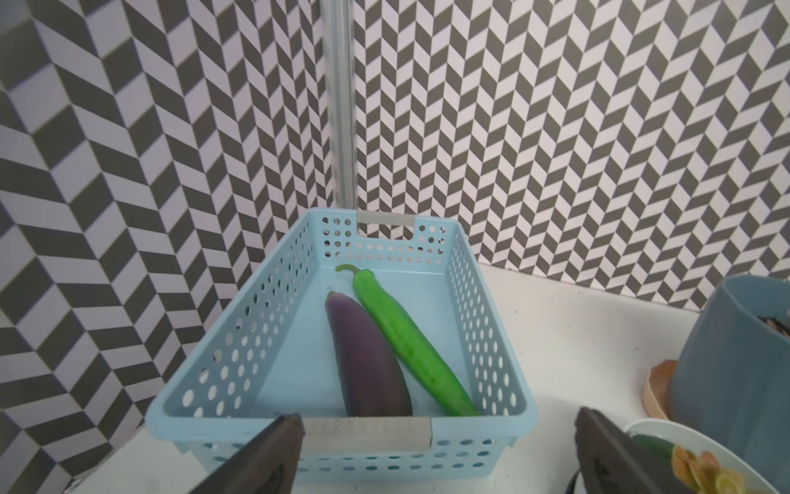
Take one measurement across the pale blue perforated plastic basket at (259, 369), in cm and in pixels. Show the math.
Real size ≈ 21.9 cm
Edge pixels: (197, 345), (511, 345)
Size in the image = 511 - 197 = 314 px
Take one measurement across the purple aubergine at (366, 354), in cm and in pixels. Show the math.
Real size ≈ 5.1 cm
Edge pixels: (337, 360), (392, 349)
Size in the image = sqrt((392 - 337)^2 + (360 - 349)^2) = 56 px
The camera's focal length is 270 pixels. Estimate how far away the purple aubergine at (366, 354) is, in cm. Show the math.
Distance = focal length * real size / size in the image = 270 * 5.1 / 56 = 24.6 cm
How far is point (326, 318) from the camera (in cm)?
33.6
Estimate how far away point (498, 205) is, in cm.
46.2
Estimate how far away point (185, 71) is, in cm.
23.5
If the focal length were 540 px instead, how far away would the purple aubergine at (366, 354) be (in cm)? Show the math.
Distance = focal length * real size / size in the image = 540 * 5.1 / 56 = 49.2 cm
